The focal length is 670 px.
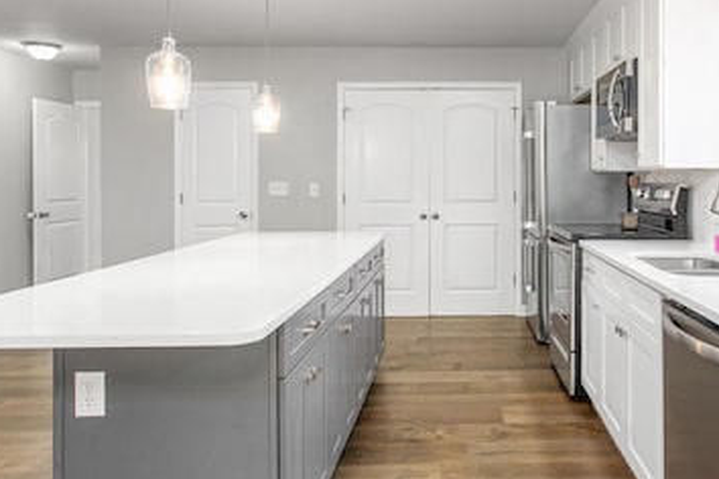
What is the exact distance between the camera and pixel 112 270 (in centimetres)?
279

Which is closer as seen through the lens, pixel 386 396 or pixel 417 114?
pixel 386 396

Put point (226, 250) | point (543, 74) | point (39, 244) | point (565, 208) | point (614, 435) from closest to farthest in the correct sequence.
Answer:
point (614, 435) → point (226, 250) → point (565, 208) → point (543, 74) → point (39, 244)

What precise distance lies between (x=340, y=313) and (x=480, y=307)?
3.44 metres

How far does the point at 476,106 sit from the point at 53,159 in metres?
4.30

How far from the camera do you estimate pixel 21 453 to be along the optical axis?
3277 mm

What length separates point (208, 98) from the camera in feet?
20.5

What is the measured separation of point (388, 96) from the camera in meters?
5.98

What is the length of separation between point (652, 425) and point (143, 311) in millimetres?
1618

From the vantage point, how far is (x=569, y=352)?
349 cm

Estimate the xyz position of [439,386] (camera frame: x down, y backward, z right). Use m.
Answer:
(0.85, -3.90, 0.48)

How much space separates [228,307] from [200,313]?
0.09 m

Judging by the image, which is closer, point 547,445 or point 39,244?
point 547,445

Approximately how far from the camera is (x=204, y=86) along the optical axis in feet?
20.5

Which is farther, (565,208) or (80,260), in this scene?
(80,260)

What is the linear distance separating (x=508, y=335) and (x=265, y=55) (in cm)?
330

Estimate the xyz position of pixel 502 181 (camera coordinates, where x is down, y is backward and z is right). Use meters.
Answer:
(-0.52, -5.84, 1.29)

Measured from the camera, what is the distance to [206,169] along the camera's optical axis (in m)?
6.33

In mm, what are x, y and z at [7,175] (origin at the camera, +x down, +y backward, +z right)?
(-610, -6766, -3174)

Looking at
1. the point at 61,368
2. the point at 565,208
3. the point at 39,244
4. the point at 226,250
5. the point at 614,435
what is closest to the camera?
the point at 61,368

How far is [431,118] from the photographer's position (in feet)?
19.4

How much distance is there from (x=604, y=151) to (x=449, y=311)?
7.92 feet

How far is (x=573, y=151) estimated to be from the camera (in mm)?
4373
